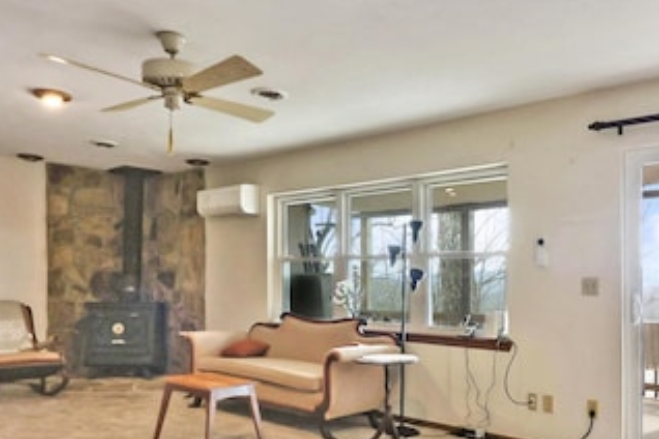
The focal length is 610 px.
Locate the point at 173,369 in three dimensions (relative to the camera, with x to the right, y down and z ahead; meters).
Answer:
(-1.86, 1.83, 7.36)

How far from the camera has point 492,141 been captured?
15.0 ft

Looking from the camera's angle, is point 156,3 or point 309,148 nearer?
point 156,3

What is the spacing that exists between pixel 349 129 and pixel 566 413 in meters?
2.82

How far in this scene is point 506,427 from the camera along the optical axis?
4.21 metres

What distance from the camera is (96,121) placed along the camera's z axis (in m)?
5.22

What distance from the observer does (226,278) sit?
6776mm

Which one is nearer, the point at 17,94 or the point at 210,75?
the point at 210,75

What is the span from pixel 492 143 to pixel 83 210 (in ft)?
16.4

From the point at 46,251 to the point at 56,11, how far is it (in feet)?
15.4

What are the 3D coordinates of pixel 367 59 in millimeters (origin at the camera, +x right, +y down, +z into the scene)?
(231, -889, 3597)

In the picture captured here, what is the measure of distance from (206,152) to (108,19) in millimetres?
3194

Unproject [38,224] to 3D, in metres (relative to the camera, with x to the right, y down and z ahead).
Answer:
(-3.19, 0.10, 7.11)

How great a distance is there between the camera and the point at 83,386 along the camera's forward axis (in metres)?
6.43

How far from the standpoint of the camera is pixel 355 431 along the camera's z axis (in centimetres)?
453

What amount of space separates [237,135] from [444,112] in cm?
189

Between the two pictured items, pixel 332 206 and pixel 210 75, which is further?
pixel 332 206

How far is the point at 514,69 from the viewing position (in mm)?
3671

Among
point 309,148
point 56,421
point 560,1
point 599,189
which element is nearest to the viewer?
point 560,1

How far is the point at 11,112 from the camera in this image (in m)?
5.03

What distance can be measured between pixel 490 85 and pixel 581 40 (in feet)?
2.71

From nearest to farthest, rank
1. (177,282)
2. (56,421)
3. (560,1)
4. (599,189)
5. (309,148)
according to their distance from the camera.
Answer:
1. (560,1)
2. (599,189)
3. (56,421)
4. (309,148)
5. (177,282)

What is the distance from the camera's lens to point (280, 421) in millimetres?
4899
